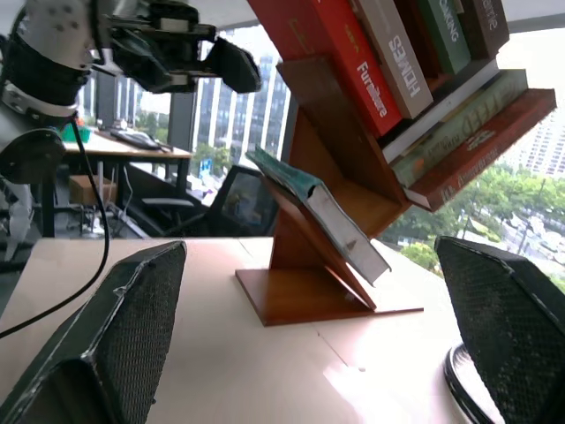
Please report the distance between the lens and the teal book located at (x=313, y=202). A rough figure will do.
It's about 330 mm away.

What margin of depth does the spot at (x=459, y=79) have over the spot at (x=92, y=22)? A rough figure will do.
That's about 97 mm.

Give me the depth of the spot at (x=348, y=113). A rough figure will do.
371 mm, roughly.

How far away from the viewer does the spot at (x=485, y=333) sit? A rough figure will do.
The camera is 78 mm from the spot at (x=485, y=333).

need distance the spot at (x=352, y=257) to the teal book located at (x=313, y=202)
A rough figure will do.
Best guess: 85 mm.

Please report the distance between the lens and the spot at (x=551, y=367). A rough figure will do.
63 mm.

Straight-line distance, the spot at (x=348, y=113) to the spot at (x=92, y=22)? A rough figure will do.
Roughly 247 mm.

Measure the spot at (x=381, y=126) to the spot at (x=551, y=367), straight line. A rough figure will do.
Around 317 mm.

